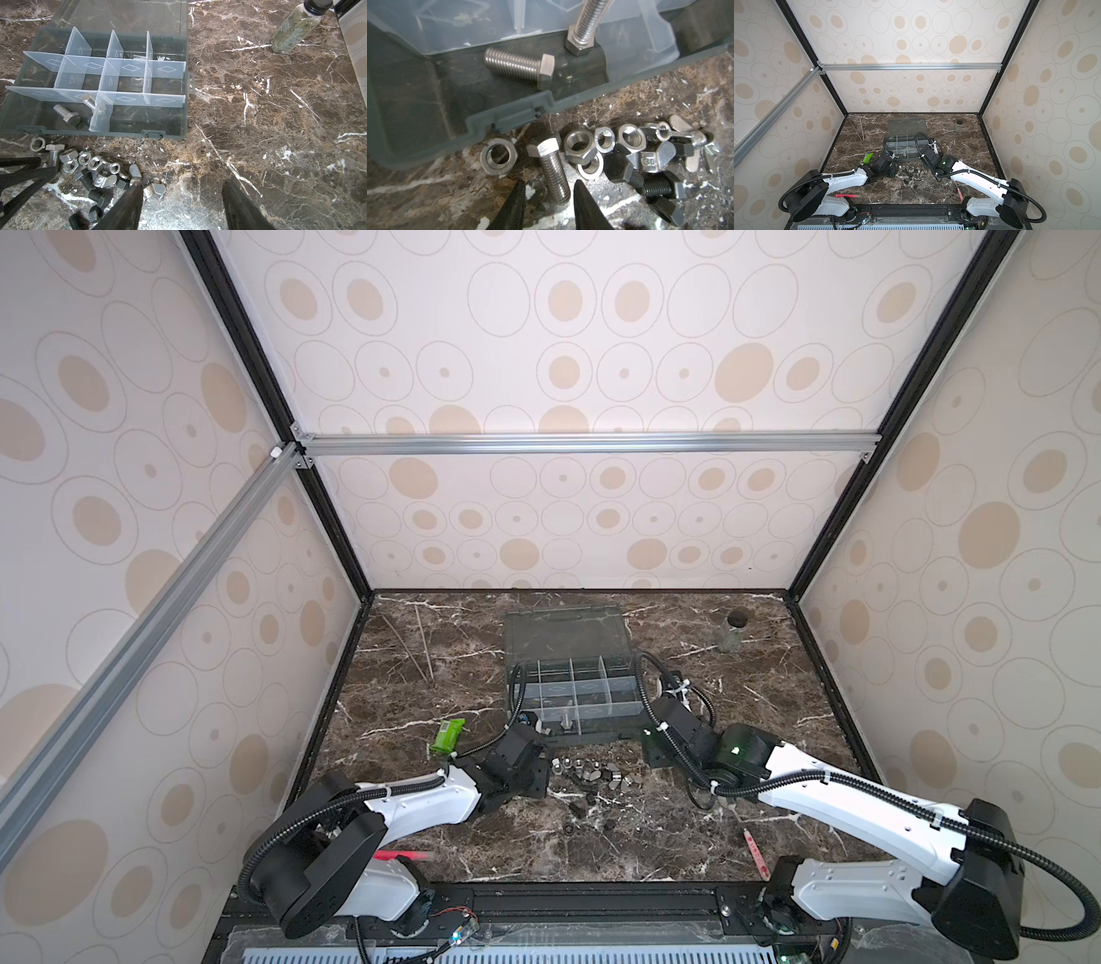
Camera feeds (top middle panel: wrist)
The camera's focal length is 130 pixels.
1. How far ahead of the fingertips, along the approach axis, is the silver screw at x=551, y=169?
~6 mm
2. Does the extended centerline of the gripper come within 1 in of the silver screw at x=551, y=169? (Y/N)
Y
